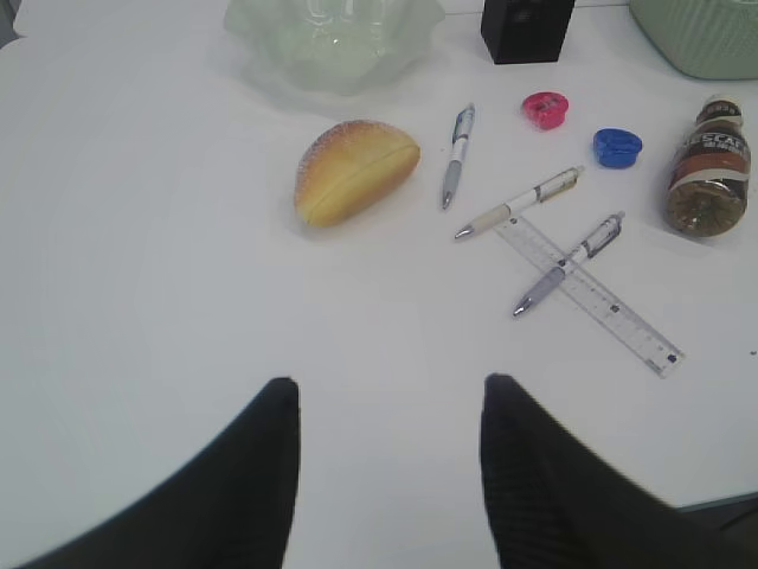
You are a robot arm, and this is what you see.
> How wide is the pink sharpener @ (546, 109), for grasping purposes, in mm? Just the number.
39
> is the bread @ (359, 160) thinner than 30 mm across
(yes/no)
no
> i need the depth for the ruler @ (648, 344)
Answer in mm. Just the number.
412
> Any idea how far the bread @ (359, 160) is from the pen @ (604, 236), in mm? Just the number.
205
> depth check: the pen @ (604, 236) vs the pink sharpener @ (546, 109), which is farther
pink sharpener
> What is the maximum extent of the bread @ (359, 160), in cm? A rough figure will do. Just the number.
10
